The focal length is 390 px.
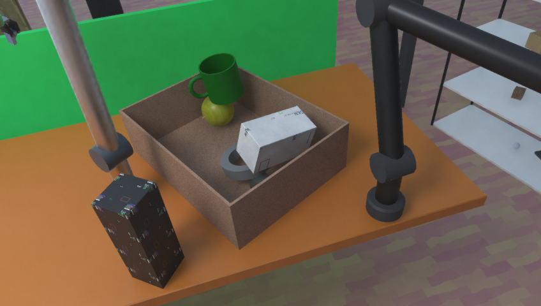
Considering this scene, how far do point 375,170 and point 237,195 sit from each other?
286 millimetres

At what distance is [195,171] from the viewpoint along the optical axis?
2.821 feet

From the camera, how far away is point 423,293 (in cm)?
131.6

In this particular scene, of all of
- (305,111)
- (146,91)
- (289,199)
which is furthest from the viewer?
(146,91)

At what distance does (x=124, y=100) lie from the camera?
3.950ft

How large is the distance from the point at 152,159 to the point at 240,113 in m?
0.275

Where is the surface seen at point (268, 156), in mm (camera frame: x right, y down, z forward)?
(-3, 7, 736)

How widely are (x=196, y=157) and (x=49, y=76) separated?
543 mm

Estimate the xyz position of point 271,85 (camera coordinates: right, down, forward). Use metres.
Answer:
(0.002, -0.155, 0.891)

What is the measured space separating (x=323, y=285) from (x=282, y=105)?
0.759 meters

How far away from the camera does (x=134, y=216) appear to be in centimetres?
53.9

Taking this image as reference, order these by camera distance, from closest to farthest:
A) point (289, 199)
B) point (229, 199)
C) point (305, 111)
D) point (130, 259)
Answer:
point (130, 259), point (289, 199), point (229, 199), point (305, 111)

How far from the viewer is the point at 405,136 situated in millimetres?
904

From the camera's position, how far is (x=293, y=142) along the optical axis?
2.462ft

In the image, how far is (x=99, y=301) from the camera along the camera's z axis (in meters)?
0.643

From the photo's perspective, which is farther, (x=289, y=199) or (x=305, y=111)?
(x=305, y=111)

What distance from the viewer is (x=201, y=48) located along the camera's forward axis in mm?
1171

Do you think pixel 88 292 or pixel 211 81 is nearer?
pixel 88 292

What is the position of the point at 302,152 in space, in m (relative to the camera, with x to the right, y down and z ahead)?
(0.065, -0.002, 0.801)

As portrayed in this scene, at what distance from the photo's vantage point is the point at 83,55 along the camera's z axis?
56.5 centimetres

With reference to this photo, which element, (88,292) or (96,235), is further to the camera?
(96,235)

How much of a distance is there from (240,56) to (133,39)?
31.9 centimetres

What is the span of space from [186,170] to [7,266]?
1.228 feet
